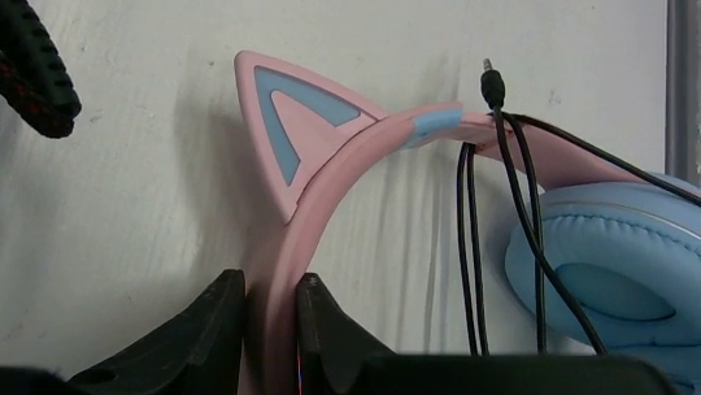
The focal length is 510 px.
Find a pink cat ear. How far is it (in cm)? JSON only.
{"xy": [301, 116], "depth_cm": 15.4}
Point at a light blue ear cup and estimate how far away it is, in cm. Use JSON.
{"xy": [621, 241], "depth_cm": 17.9}
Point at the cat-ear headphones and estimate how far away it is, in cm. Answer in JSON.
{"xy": [606, 272], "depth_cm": 19.3}
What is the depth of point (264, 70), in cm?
15.2
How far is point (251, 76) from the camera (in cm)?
15.0
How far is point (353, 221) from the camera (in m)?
0.194
